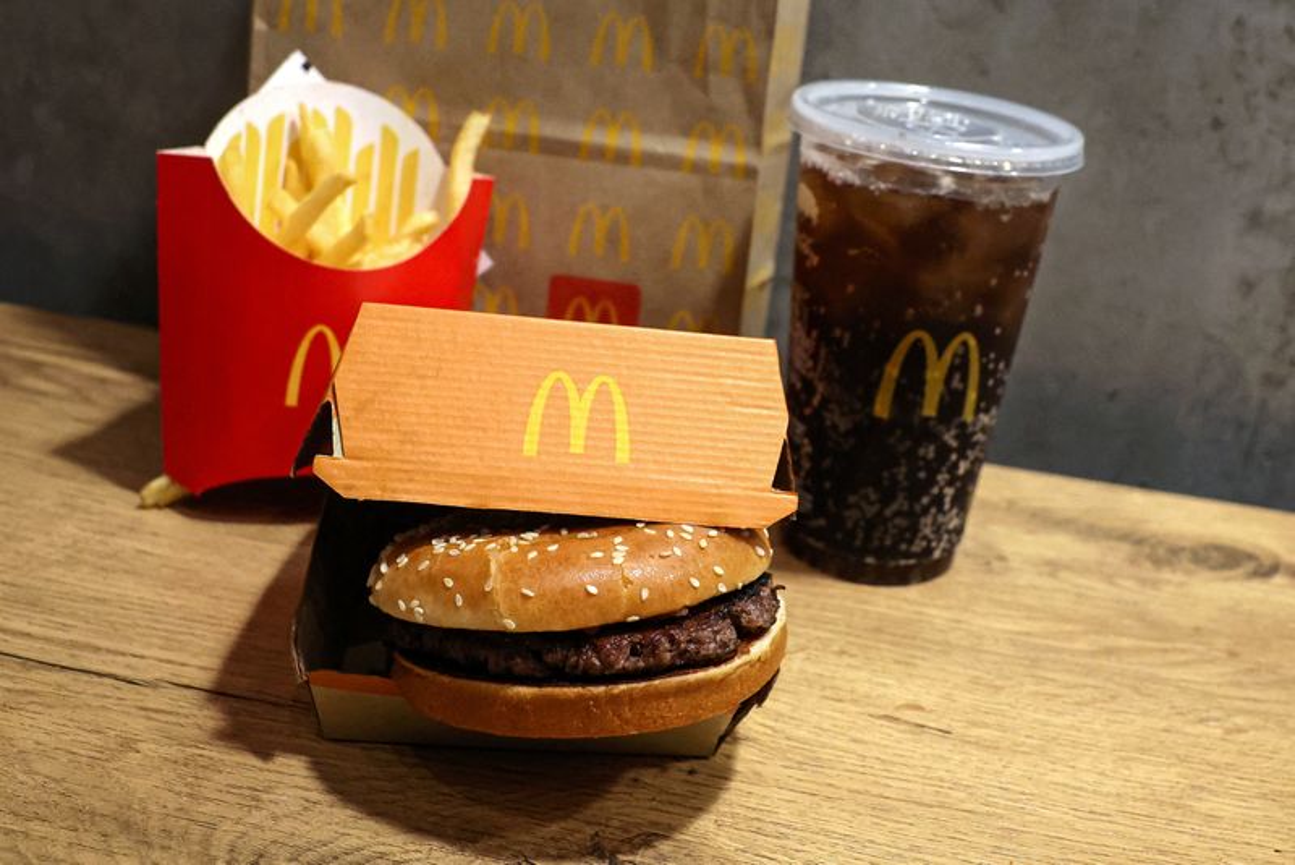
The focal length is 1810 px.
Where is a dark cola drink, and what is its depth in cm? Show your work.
Location: (900, 349)
Edges: (871, 577), (934, 120)
Size in the image = √((934 - 871)² + (577 - 120)²) = 461 px
Actual size ≈ 15.0 cm
Depth = focal length · actual size / size in the image = 1810 · 15.0 / 461 = 58.9 cm
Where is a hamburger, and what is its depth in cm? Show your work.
Location: (580, 624)
Edges: (386, 621), (784, 627)
Size in the image = √((784 - 386)² + (627 - 621)²) = 398 px
Actual size ≈ 10.3 cm
Depth = focal length · actual size / size in the image = 1810 · 10.3 / 398 = 46.8 cm
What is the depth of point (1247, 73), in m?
0.688
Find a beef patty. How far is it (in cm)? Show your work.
Location: (599, 645)
Edges: (408, 658), (771, 626)
Size in the image = √((771 - 408)² + (658 - 626)²) = 364 px
Actual size ≈ 9.4 cm
Depth = focal length · actual size / size in the image = 1810 · 9.4 / 364 = 46.7 cm
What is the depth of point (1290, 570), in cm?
68.0
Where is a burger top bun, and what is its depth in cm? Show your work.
Location: (560, 574)
Edges: (369, 587), (768, 561)
Size in the image = √((768 - 369)² + (587 - 561)²) = 400 px
Actual size ≈ 10.4 cm
Depth = focal length · actual size / size in the image = 1810 · 10.4 / 400 = 47.1 cm
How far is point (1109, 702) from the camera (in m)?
0.568
